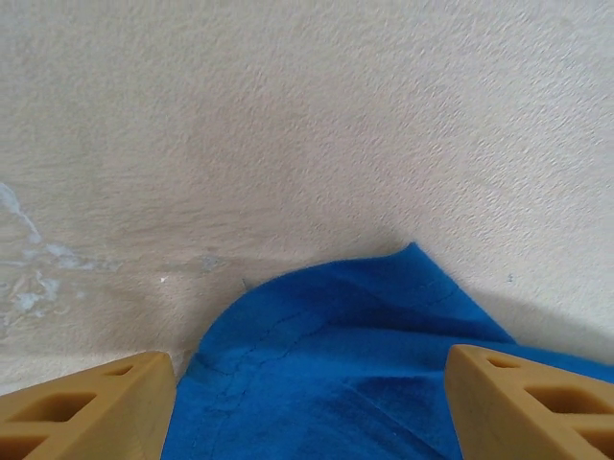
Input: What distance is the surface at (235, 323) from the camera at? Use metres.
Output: ~0.102 m
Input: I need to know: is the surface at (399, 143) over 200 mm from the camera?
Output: nope
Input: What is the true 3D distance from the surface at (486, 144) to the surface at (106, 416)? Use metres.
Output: ~0.109 m
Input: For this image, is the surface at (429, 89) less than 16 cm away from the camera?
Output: yep
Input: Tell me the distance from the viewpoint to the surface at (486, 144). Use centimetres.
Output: ~10.3 cm
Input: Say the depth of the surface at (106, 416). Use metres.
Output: ~0.065 m
